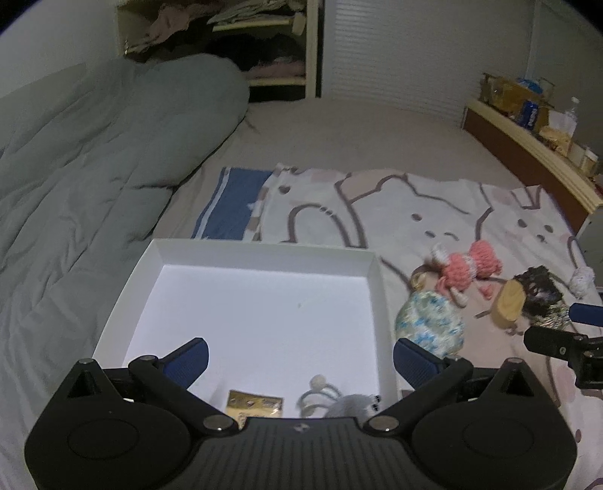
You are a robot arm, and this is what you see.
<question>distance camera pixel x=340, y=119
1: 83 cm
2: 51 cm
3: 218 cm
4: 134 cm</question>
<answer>1</answer>
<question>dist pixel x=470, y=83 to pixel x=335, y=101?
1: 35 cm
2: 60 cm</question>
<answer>2</answer>
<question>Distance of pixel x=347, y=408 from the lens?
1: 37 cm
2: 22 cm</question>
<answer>2</answer>
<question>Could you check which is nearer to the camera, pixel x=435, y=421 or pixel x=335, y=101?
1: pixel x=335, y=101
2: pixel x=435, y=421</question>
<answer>2</answer>
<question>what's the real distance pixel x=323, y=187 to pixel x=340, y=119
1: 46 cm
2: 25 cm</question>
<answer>1</answer>
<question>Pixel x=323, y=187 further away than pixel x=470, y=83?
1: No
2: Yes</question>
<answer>1</answer>
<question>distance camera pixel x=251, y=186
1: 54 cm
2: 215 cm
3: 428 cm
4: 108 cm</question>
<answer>1</answer>
